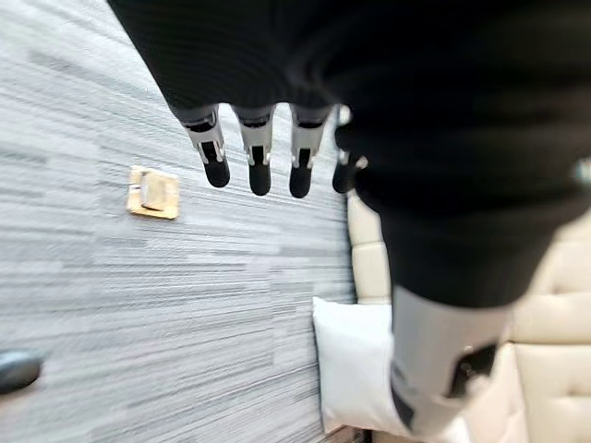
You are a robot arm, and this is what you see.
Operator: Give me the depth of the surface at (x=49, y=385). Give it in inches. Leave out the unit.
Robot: 19
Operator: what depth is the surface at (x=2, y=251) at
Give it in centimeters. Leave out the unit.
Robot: 47
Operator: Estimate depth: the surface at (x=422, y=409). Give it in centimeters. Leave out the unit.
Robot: 10
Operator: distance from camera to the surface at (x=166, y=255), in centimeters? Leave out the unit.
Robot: 66
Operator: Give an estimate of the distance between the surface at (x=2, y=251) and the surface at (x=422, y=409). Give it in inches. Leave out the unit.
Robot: 26
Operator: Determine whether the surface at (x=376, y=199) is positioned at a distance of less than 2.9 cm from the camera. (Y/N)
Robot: N
